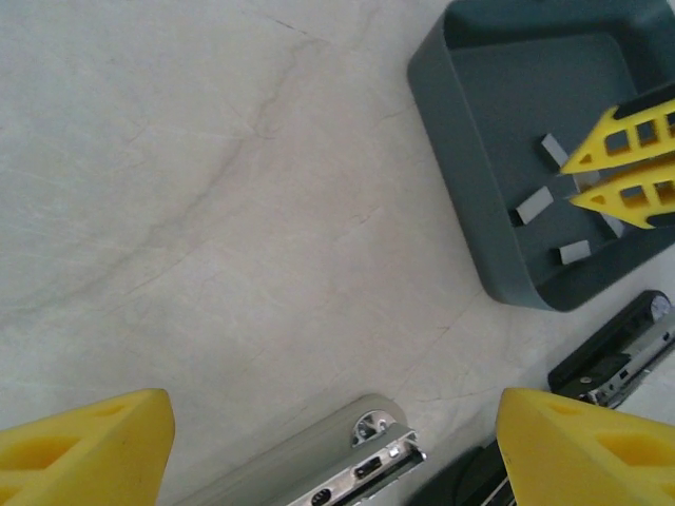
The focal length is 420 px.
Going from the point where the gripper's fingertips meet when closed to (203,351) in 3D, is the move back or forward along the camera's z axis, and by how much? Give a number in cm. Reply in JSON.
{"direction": "forward", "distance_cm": 8.9}

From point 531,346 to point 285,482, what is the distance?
0.578 feet

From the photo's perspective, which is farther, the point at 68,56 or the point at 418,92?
the point at 418,92

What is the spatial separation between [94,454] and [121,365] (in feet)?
0.374

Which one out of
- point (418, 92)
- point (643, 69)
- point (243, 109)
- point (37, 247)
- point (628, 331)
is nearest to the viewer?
point (37, 247)

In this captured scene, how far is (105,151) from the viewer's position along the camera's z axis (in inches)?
6.94

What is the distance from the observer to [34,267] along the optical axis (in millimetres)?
159

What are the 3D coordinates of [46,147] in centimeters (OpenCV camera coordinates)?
(-11.6, -4.4, 16.7)

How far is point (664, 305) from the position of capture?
0.322 metres

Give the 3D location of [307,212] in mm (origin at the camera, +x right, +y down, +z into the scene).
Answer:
(-12, -22, 213)

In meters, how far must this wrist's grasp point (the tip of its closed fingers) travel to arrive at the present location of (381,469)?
0.105

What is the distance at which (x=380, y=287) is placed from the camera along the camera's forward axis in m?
0.225

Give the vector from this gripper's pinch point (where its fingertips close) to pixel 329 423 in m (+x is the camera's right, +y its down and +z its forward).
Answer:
(-0.002, 0.047, 0.108)

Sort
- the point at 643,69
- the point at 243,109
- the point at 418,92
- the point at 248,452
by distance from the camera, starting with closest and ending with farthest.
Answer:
1. the point at 248,452
2. the point at 243,109
3. the point at 418,92
4. the point at 643,69

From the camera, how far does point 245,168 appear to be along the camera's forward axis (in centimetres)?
20.2

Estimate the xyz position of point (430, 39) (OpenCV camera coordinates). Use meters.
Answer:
(0.055, -0.118, 0.226)

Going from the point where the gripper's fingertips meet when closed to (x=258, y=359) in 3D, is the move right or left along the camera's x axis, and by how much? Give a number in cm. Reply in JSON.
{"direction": "left", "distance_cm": 3.4}

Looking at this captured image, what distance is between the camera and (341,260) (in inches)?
8.55

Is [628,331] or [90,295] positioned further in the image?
[628,331]

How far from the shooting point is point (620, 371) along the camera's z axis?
0.259 metres

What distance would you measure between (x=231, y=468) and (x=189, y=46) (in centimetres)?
19.7

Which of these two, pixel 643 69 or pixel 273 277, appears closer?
pixel 273 277

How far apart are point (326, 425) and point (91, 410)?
0.458ft

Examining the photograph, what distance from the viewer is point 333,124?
22.8 centimetres

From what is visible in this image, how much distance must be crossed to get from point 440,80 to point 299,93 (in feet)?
0.257

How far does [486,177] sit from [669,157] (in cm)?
7.8

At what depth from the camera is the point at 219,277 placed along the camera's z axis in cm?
18.9
